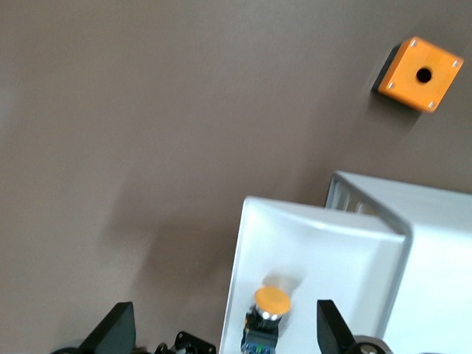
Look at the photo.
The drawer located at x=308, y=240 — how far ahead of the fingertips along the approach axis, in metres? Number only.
0.133
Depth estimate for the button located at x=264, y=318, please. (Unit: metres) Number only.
0.304
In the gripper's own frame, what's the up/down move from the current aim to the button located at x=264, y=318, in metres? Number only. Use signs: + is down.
0.079
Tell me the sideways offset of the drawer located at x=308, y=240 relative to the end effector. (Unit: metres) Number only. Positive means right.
0.072
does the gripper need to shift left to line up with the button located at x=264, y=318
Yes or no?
No.
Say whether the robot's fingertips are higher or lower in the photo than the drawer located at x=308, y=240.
Lower.
